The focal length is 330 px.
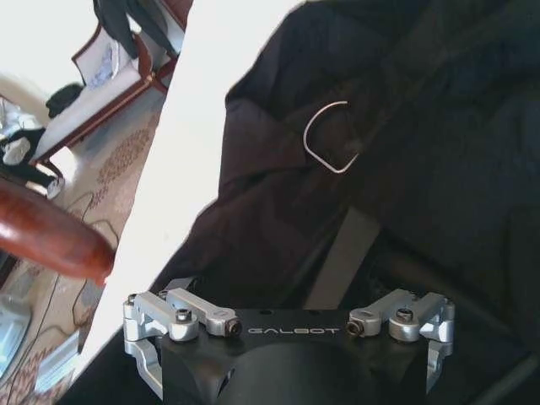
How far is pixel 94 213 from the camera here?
2.292 meters

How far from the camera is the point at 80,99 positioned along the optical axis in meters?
3.033

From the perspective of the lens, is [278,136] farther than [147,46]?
No

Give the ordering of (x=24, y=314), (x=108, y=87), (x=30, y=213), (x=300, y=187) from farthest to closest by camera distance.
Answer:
(x=108, y=87) → (x=24, y=314) → (x=30, y=213) → (x=300, y=187)

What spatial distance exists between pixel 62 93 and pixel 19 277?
1.933 meters

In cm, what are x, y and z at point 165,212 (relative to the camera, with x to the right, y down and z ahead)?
(-12.8, 0.9, 41.9)

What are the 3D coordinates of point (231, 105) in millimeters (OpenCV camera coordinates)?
(-36, -103, 338)

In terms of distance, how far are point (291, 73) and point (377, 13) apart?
9.1 centimetres

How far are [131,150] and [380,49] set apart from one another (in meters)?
2.610

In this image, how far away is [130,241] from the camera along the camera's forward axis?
0.430 m

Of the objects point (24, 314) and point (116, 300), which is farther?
point (24, 314)

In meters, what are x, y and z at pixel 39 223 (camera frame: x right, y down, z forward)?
(-0.355, 0.028, 0.511)

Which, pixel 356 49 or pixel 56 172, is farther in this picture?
pixel 56 172

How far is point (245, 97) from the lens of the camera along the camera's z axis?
333 millimetres

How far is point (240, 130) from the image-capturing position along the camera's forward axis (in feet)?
1.048

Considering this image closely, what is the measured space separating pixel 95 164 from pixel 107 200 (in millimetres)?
835

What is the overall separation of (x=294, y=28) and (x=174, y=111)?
0.353m

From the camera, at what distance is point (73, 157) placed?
3.536m

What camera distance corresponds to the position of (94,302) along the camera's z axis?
161.7cm

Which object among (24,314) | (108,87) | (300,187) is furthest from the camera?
(108,87)

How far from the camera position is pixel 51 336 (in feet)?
5.443

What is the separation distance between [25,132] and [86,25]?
112.8 centimetres

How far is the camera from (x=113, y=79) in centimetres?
265.8
